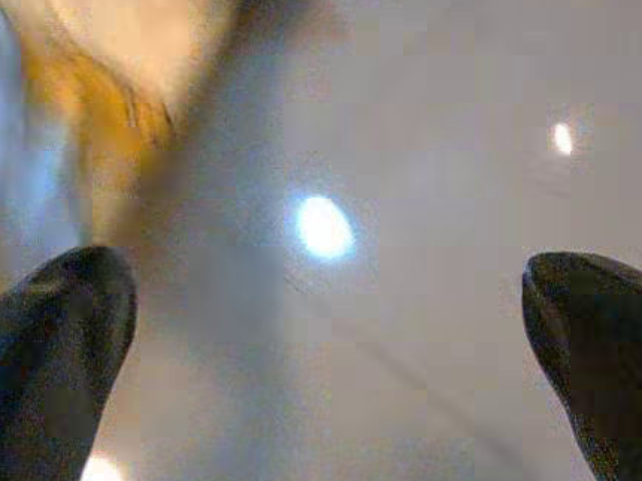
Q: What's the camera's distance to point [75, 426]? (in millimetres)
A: 80 millimetres from the camera.
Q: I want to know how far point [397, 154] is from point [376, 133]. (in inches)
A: It's about 1.6 inches.
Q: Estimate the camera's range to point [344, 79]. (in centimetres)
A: I'd estimate 84.9 centimetres.
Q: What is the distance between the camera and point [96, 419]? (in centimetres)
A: It's about 9.2 centimetres away.
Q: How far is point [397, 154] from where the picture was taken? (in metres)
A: 0.835 metres or so.
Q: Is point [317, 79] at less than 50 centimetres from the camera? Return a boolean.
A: false
